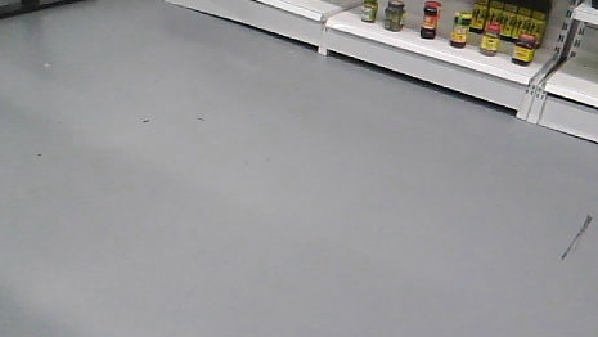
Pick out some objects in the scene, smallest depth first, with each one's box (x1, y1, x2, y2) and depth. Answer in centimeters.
white store shelf: [327, 10, 550, 86]; 250.7 cm
small glass jar: [512, 33, 536, 66]; 251.5 cm
small glass jar: [480, 22, 500, 57]; 256.1 cm
small glass jar: [450, 12, 472, 49]; 256.6 cm
small glass jar: [419, 1, 441, 39]; 264.0 cm
small glass jar: [383, 0, 405, 32]; 264.4 cm

